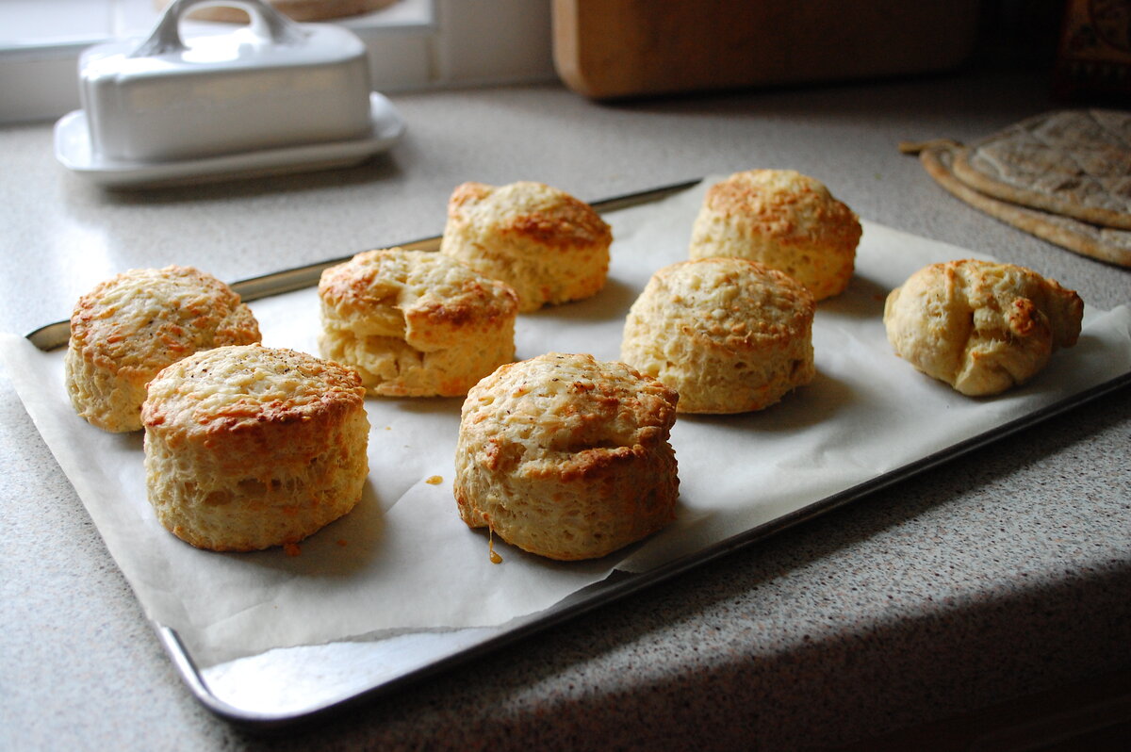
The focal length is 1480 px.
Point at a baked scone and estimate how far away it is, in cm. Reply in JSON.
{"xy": [254, 447], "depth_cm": 45.4}
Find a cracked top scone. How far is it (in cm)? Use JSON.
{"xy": [566, 454], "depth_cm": 45.9}
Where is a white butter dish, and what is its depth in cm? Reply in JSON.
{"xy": [221, 163], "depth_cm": 73.8}
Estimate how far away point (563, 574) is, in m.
0.456
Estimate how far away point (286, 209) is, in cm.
73.1
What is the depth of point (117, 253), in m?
0.668
